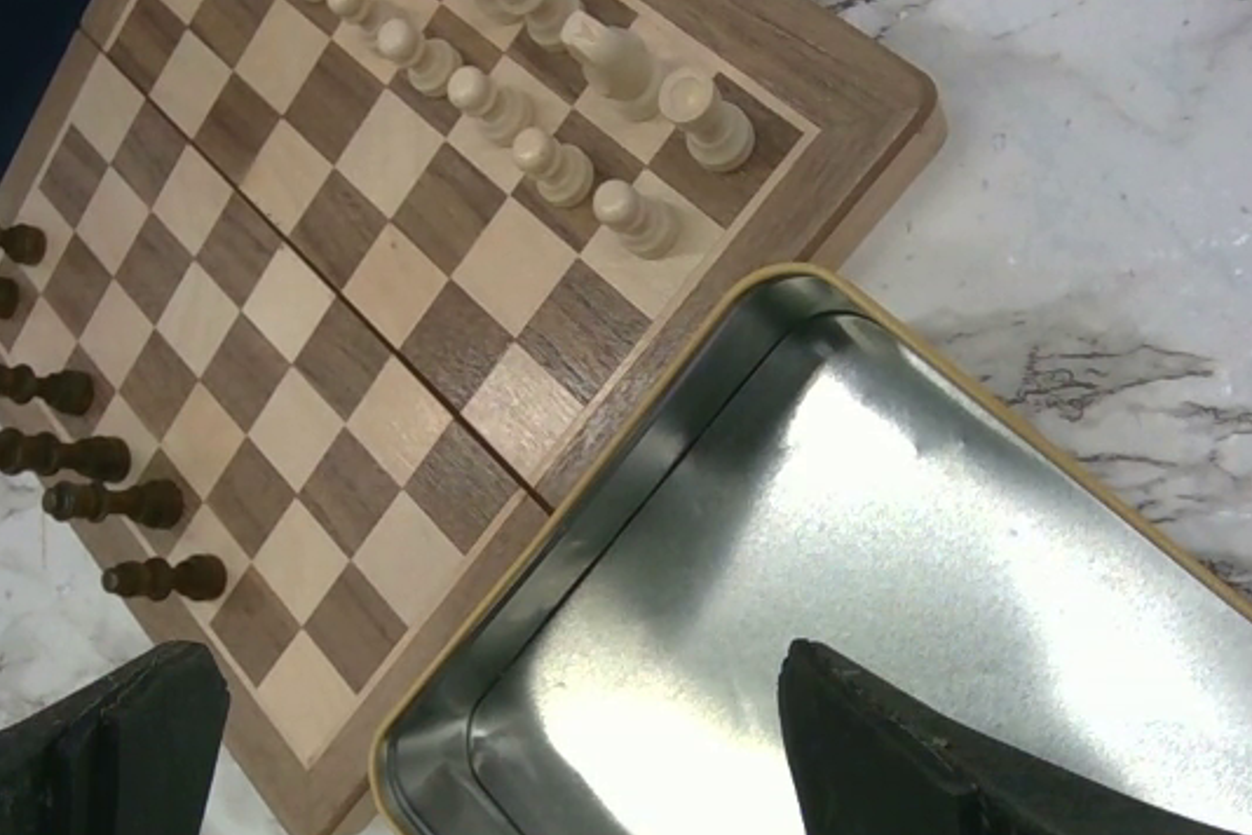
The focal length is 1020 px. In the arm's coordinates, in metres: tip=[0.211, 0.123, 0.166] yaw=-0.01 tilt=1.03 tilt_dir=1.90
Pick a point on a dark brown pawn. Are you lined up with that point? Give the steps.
Dark brown pawn: at (198, 575)
Where the gripper would land, going straight down: (782, 632)
Error right in the image: about -0.188 m
Error up in the image: about 0.019 m
Image right, in the arm's axes = (cos(yaw), sin(yaw)) = (cos(-0.01), sin(-0.01)) = (1.000, -0.010)
Image up, in the arm's axes = (-sin(yaw), cos(yaw)) = (0.010, 1.000)
Move = error right * image right + error up * image up = -0.188 * (1.000, -0.010) + 0.019 * (0.010, 1.000) = (-0.188, 0.021) m
New position = tip + move = (0.211, 0.123) + (-0.188, 0.021) = (0.023, 0.144) m
Distance to move = sqrt((-0.188)^2 + 0.021^2) = 0.189 m
Lined up (within 0.02 m)? 0.189 >= 0.02, so no
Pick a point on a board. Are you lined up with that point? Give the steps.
Board: at (376, 341)
Where the gripper would land, going straight down: (782, 632)
Error right in the image: about -0.117 m
Error up in the image: about 0.091 m
Image right, in the arm's axes = (cos(yaw), sin(yaw)) = (cos(-0.01), sin(-0.01)) = (1.000, -0.010)
Image up, in the arm's axes = (-sin(yaw), cos(yaw)) = (0.010, 1.000)
Move = error right * image right + error up * image up = -0.117 * (1.000, -0.010) + 0.091 * (0.010, 1.000) = (-0.116, 0.092) m
New position = tip + move = (0.211, 0.123) + (-0.116, 0.092) = (0.095, 0.215) m
Distance to move = sqrt((-0.116)^2 + 0.092^2) = 0.148 m
Lined up (within 0.02 m)? 0.148 >= 0.02, so no
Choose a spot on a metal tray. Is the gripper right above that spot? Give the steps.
Metal tray: at (833, 503)
Where the gripper would land, going straight down: (782, 632)
Error right in the image: about 0.016 m
Error up in the image: about 0.035 m
Image right, in the arm's axes = (cos(yaw), sin(yaw)) = (cos(-0.01), sin(-0.01)) = (1.000, -0.010)
Image up, in the arm's axes = (-sin(yaw), cos(yaw)) = (0.010, 1.000)
Move = error right * image right + error up * image up = 0.016 * (1.000, -0.010) + 0.035 * (0.010, 1.000) = (0.016, 0.035) m
New position = tip + move = (0.211, 0.123) + (0.016, 0.035) = (0.227, 0.158) m
Distance to move = sqrt(0.016^2 + 0.035^2) = 0.038 m
Lined up (within 0.02 m)? 0.038 >= 0.02, so no
